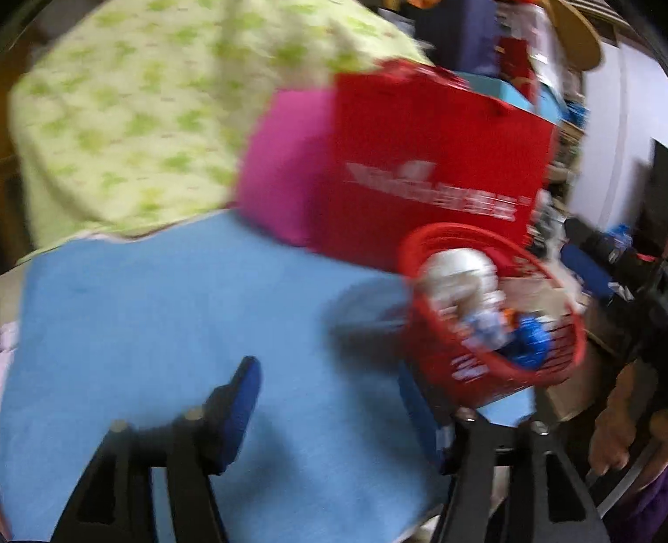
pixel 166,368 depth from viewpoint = 28.2 cm
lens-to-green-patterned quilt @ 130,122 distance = 63.7 cm
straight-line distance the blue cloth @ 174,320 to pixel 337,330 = 24.8 cm
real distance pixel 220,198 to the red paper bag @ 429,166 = 71.6 cm
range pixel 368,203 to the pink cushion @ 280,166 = 21.0 cm
